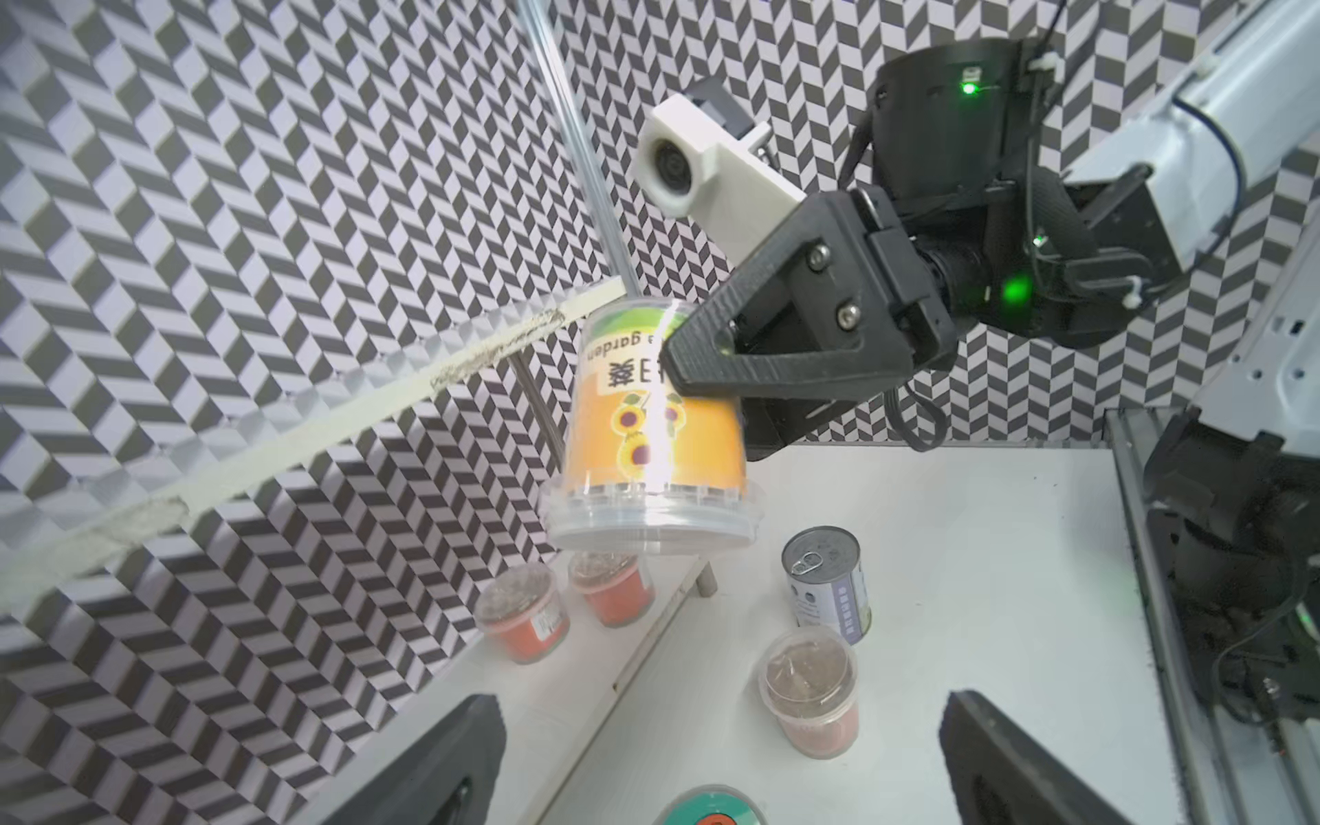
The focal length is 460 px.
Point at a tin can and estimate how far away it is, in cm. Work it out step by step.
Pixel: (829, 583)
Opposite edges: (791, 592), (864, 581)
Span in the image = √((864 − 791)² + (592 − 581)²) = 74 px
Physical span ≈ 6.4 cm
Depth = focal length × physical span / span in the image = 460 × 6.4 / 74 = 39.8 cm
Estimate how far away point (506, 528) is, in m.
0.69
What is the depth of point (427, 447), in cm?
59.6
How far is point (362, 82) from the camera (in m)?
0.53
